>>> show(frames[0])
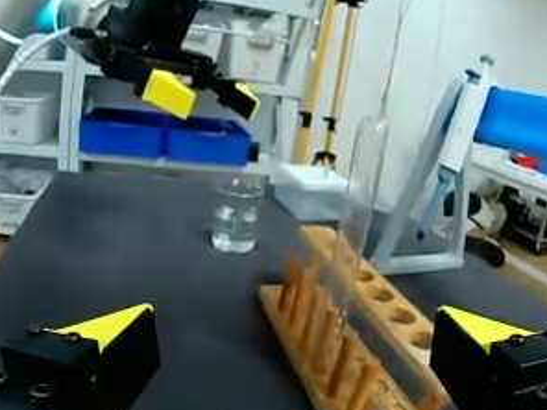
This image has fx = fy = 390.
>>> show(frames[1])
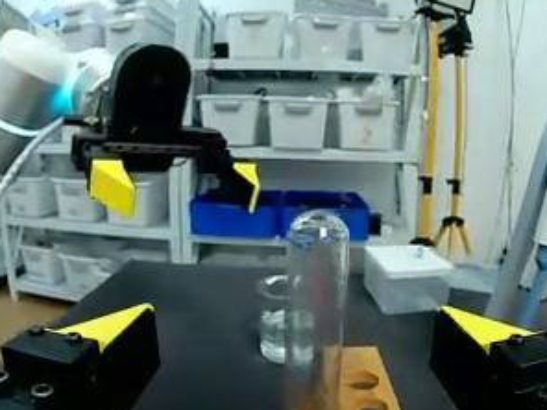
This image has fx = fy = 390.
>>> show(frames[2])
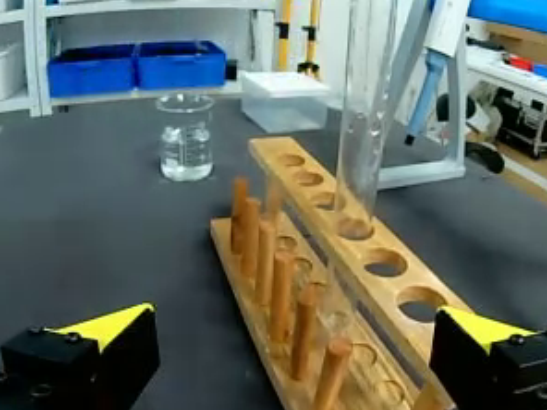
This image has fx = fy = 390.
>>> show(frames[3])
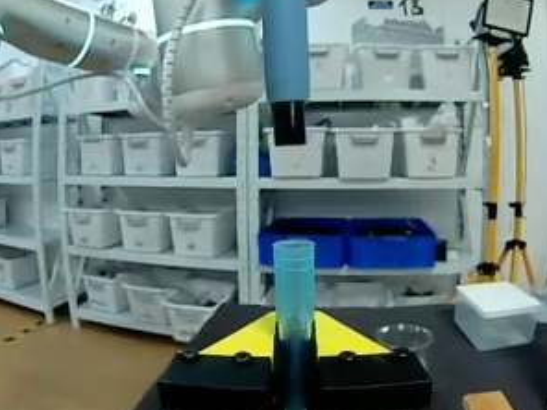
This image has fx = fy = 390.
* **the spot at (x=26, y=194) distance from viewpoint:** 2.77 meters
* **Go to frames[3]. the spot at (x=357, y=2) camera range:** 2.21 meters
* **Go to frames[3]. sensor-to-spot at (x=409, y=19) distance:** 2.16 meters
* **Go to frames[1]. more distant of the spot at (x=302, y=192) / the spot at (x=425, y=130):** the spot at (x=302, y=192)
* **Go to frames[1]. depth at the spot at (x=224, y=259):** 2.14 meters
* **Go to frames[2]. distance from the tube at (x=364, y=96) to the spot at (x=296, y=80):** 0.46 meters
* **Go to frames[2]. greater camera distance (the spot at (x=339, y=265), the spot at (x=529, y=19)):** the spot at (x=529, y=19)
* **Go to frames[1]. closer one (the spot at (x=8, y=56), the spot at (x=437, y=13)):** the spot at (x=8, y=56)
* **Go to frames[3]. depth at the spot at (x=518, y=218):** 1.74 meters
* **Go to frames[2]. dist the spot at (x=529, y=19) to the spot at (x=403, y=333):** 0.27 meters
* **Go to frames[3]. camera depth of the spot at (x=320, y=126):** 1.90 meters
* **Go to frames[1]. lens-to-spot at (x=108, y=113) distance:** 0.32 meters
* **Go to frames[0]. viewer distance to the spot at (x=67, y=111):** 1.65 meters
